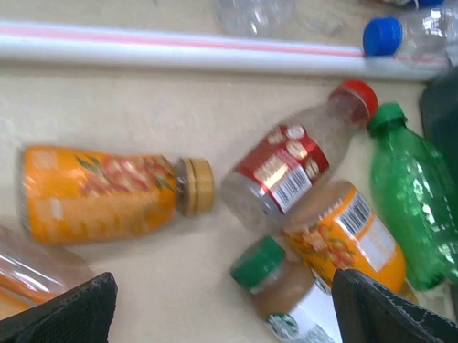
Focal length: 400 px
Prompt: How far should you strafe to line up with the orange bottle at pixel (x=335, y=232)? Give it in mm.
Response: right: 66mm

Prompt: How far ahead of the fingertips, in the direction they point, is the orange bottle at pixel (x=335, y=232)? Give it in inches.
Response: 3.5in

